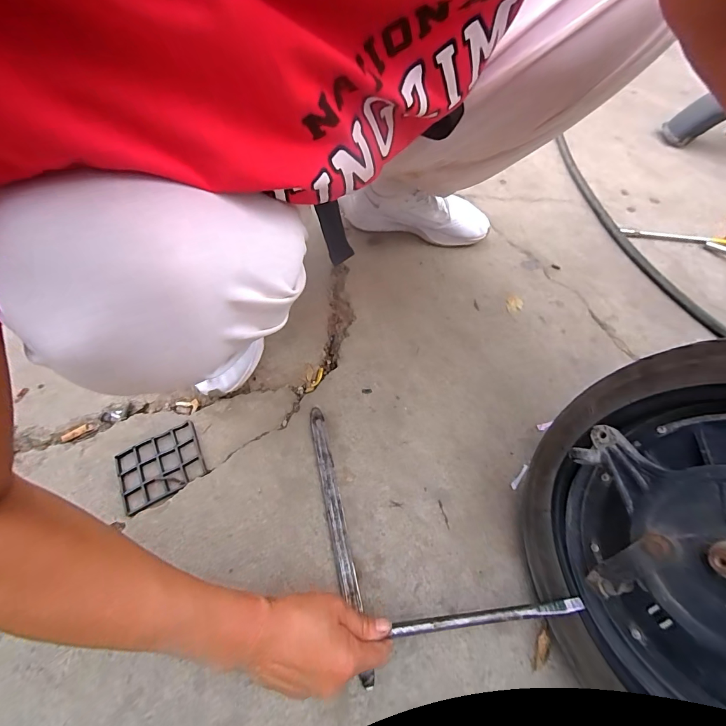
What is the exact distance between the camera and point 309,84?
0.166 m

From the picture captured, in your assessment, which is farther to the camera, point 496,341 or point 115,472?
point 496,341

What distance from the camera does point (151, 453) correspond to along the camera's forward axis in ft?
1.543

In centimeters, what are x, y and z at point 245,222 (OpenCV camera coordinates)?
(-6.2, -7.4, 19.4)

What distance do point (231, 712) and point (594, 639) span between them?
13.11 inches

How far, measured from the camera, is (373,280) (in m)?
0.633

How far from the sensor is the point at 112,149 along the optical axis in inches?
5.55

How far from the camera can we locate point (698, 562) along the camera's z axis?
0.267 meters

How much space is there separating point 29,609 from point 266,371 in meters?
0.352

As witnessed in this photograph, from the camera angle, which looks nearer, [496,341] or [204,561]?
[204,561]

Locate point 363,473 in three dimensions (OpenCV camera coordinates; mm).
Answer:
(0, 137, 458)

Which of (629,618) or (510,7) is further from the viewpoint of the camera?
(629,618)

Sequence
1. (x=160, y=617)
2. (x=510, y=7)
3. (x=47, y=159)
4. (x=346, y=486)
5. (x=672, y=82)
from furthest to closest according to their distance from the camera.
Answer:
(x=672, y=82) → (x=346, y=486) → (x=160, y=617) → (x=510, y=7) → (x=47, y=159)

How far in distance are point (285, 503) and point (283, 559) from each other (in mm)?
58

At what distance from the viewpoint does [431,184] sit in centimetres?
56.8

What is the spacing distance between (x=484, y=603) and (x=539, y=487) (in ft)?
0.445

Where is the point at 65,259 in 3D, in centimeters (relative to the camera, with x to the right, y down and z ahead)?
(-11.7, -4.1, 14.5)

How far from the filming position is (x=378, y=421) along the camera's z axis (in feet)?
1.636

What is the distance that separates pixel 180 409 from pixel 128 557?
27.0cm

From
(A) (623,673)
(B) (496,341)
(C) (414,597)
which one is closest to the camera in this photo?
(A) (623,673)

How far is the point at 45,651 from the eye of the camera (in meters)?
0.345

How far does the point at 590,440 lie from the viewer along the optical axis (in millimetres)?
342

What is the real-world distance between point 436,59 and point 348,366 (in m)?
0.380
